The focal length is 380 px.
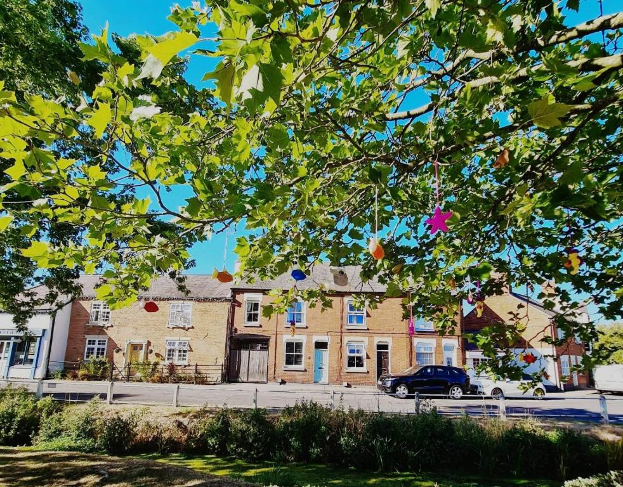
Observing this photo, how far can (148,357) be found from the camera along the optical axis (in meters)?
24.4

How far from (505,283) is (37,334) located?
90.6 feet

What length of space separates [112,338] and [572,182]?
2793cm

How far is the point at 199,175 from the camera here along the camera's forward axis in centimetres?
275

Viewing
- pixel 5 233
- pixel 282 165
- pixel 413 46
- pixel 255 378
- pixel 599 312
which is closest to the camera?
pixel 413 46

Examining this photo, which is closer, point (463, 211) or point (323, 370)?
point (463, 211)

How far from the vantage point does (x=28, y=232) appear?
270 cm

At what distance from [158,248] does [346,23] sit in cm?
212

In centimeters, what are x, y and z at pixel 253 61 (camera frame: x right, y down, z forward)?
(-19, -58, 122)

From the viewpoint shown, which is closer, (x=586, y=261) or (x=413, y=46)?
(x=413, y=46)

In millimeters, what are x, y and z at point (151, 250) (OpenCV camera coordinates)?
(-1286, 59, 3059)

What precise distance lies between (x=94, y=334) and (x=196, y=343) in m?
7.17

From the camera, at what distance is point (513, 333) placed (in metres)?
4.63

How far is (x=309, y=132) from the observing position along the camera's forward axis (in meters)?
2.81

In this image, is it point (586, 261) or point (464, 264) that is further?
point (586, 261)

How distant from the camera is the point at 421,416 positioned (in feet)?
32.1

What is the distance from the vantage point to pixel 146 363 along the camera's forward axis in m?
23.5

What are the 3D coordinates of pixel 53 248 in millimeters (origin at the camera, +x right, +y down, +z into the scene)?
(-2051, 38, 3029)

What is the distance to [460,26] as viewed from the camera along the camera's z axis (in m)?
2.15

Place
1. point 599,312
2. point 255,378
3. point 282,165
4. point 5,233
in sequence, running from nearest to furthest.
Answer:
point 282,165 < point 599,312 < point 5,233 < point 255,378

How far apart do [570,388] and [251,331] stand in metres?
22.9

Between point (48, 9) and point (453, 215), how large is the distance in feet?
33.1

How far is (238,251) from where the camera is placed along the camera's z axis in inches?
109
